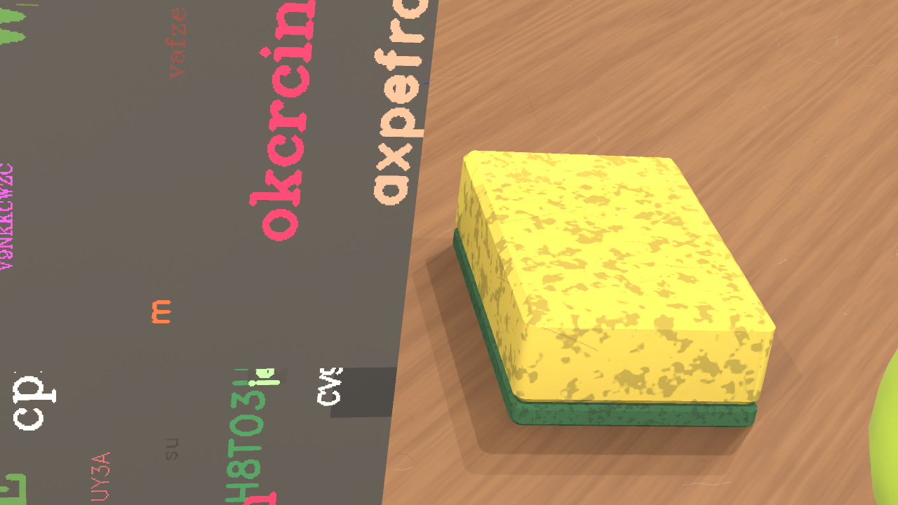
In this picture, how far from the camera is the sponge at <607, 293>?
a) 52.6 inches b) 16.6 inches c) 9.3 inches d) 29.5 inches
b) 16.6 inches

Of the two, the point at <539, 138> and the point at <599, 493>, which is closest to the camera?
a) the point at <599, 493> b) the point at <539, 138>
a) the point at <599, 493>

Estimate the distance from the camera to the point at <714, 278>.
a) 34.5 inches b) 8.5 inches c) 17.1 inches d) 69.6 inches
c) 17.1 inches

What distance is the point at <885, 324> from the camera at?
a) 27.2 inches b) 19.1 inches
b) 19.1 inches

